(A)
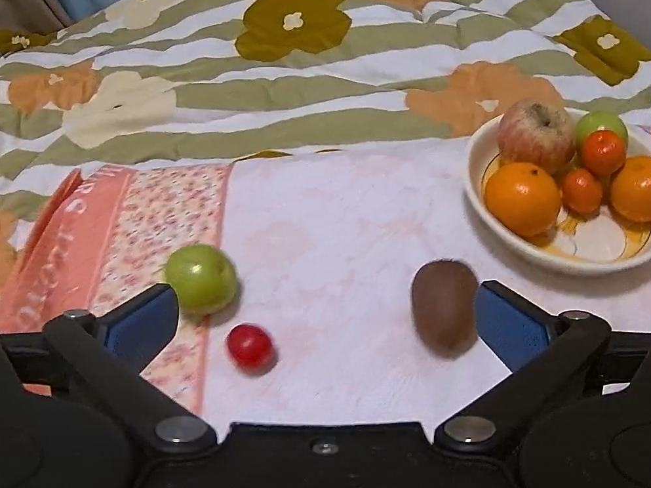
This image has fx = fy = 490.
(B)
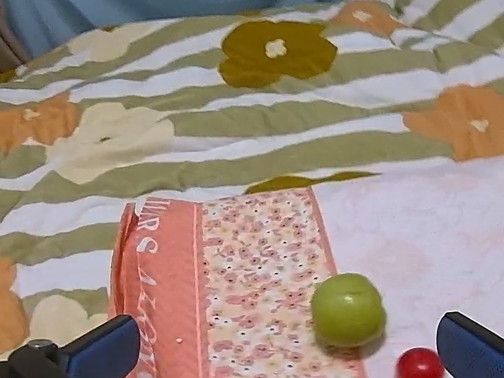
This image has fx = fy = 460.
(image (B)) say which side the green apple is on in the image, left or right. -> right
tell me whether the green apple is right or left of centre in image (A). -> left
